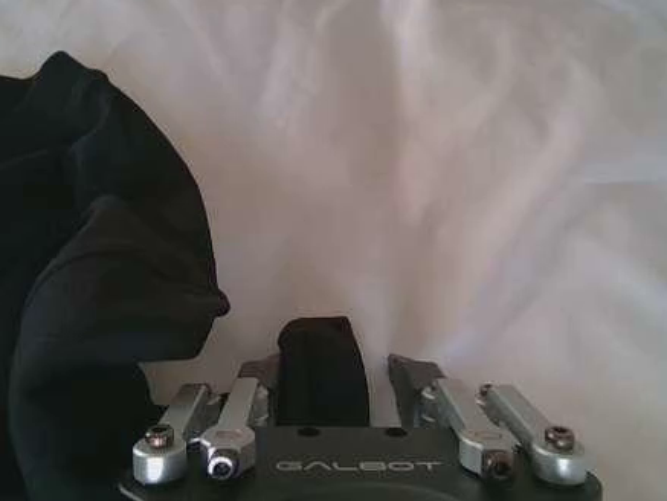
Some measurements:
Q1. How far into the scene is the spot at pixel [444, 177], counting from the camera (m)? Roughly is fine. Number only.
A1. 0.27

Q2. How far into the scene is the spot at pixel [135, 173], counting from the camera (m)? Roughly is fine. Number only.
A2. 0.23

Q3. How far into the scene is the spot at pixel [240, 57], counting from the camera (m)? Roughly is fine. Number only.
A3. 0.32

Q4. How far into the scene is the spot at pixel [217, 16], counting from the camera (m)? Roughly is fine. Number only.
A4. 0.35

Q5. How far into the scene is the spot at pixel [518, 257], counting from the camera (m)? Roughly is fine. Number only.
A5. 0.24

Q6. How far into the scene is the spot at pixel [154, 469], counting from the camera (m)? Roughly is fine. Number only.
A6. 0.11

